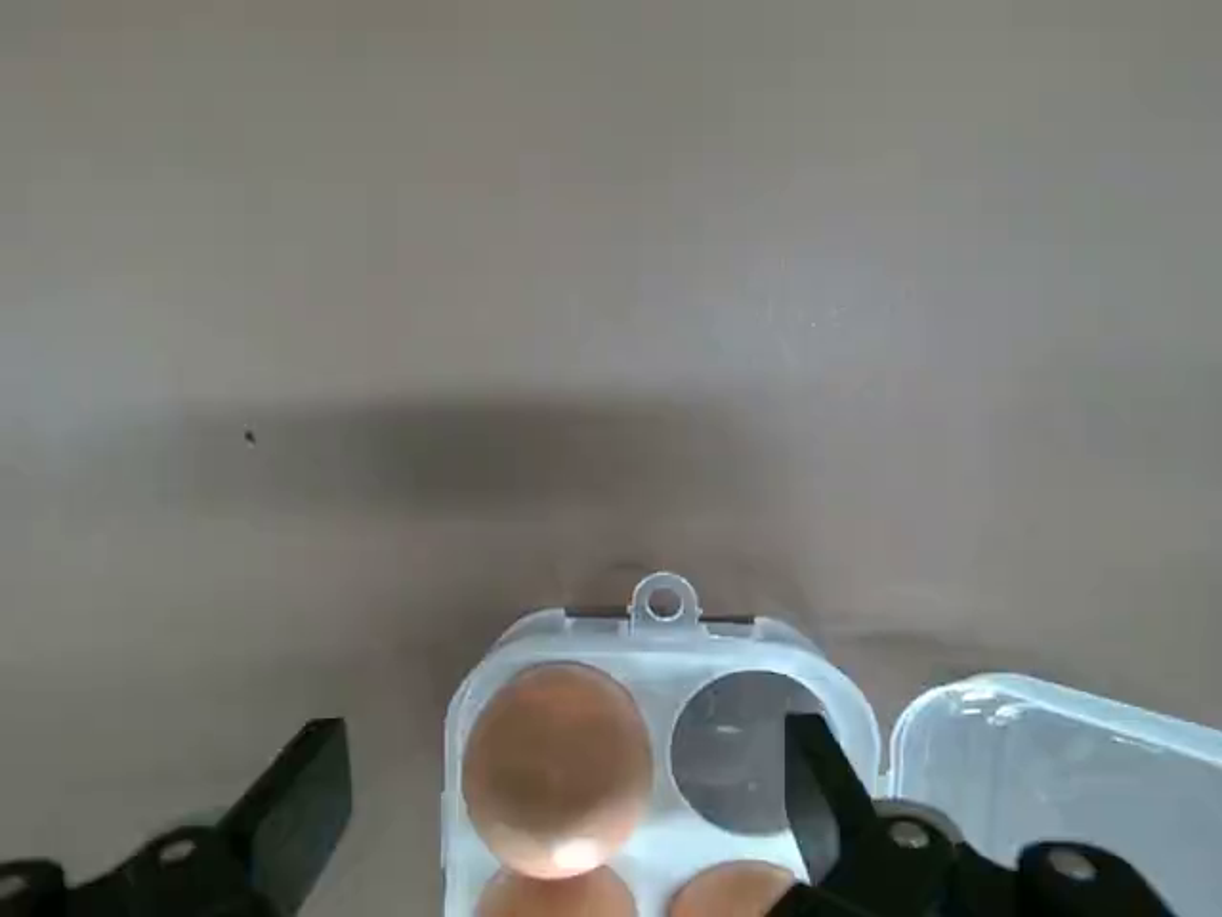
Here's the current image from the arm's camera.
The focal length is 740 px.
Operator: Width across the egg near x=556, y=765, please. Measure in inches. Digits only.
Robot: 1.7
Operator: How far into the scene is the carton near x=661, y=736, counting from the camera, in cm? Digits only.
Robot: 17.9
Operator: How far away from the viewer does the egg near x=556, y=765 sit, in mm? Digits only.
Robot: 158
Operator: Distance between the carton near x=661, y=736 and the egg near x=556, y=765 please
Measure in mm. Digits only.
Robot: 32
